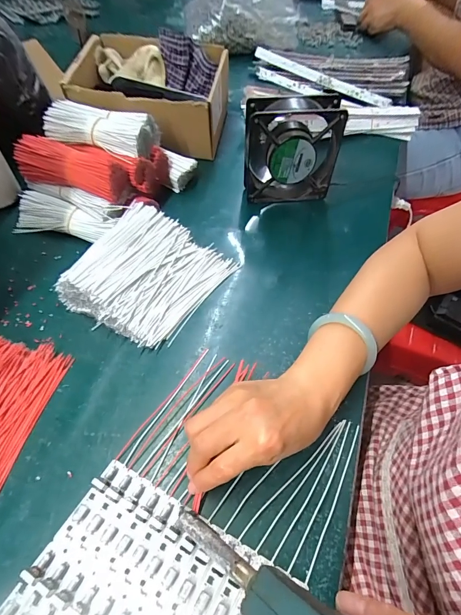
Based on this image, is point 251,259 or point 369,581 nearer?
point 369,581

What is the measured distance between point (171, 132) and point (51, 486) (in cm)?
50.4

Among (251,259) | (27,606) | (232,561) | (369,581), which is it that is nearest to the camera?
(232,561)

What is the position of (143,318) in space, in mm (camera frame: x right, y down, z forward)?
(-96, 16, 369)

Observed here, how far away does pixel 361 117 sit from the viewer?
604 millimetres

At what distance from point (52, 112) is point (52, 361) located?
0.36m

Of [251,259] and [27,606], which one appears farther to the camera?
[251,259]

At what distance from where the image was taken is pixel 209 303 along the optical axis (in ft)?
1.30

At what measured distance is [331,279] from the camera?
1.397ft

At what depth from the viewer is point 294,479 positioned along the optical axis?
270 mm

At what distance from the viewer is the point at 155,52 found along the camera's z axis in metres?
0.61

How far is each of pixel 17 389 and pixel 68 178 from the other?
0.902ft

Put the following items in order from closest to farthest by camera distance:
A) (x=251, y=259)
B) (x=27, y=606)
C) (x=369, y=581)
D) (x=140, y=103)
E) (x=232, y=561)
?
(x=232, y=561)
(x=27, y=606)
(x=369, y=581)
(x=251, y=259)
(x=140, y=103)

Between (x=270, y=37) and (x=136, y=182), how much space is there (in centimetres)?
59.8

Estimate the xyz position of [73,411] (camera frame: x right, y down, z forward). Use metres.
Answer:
(-0.154, 0.104, 0.315)

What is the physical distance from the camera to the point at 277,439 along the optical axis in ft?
0.72

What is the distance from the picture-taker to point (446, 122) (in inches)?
33.34

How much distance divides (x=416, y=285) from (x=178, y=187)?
1.198 feet

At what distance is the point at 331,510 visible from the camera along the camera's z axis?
256mm

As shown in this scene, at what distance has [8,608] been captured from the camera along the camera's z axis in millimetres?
211

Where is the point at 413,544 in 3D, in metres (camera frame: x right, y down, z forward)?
(0.154, 0.200, 0.245)

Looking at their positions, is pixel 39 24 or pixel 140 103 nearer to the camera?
pixel 140 103

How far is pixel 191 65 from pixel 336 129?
0.30 metres
